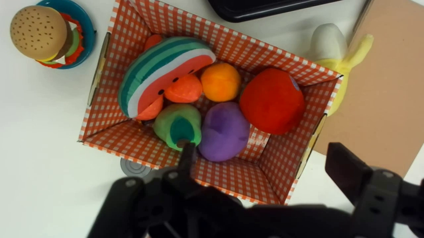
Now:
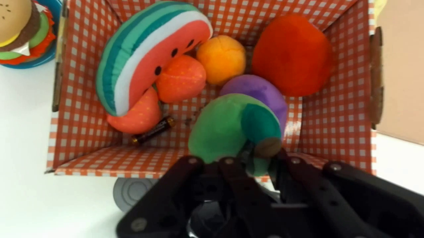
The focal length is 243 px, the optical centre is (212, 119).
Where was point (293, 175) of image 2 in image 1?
on the gripper
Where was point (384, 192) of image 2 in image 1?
on the gripper
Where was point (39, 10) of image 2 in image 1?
[72, 28]
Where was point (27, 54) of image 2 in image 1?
[64, 63]
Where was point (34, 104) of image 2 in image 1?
[67, 94]
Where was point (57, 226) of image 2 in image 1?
[81, 179]
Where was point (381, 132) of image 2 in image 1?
hidden
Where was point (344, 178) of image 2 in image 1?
on the gripper
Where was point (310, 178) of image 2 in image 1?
on the gripper
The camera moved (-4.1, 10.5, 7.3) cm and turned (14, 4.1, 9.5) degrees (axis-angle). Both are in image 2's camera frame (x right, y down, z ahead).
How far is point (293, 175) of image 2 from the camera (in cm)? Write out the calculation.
Match in image 1: it moves with the camera, so can't triangulate
Depth: about 11.3 cm
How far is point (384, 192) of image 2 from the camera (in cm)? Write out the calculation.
Match in image 1: it moves with the camera, so can't triangulate
Depth: about 10.0 cm
